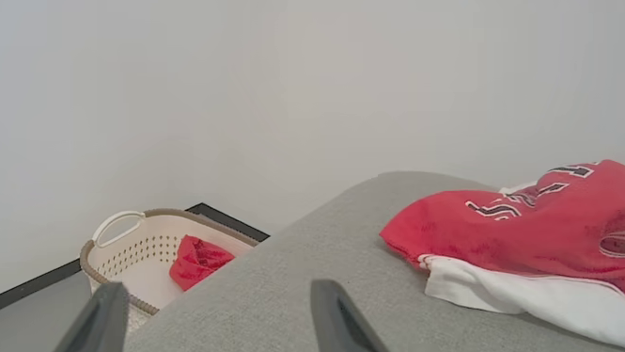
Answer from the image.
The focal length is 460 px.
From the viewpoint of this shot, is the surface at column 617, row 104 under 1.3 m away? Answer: Yes
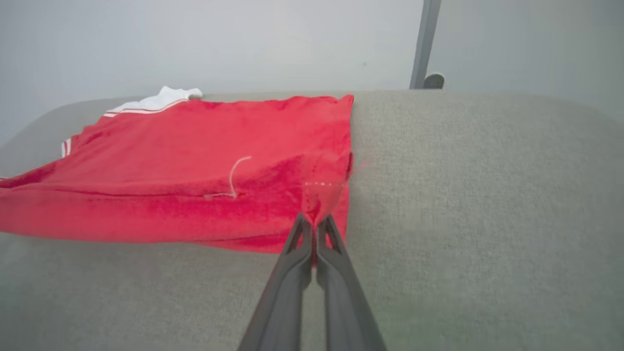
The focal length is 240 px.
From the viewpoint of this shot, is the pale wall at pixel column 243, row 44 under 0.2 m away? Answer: No
